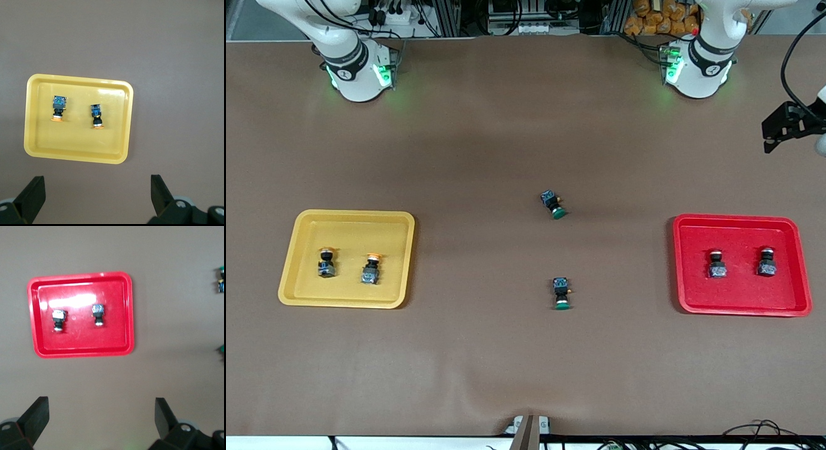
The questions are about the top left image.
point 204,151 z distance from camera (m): 0.60
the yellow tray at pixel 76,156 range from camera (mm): 576
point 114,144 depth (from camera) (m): 0.60
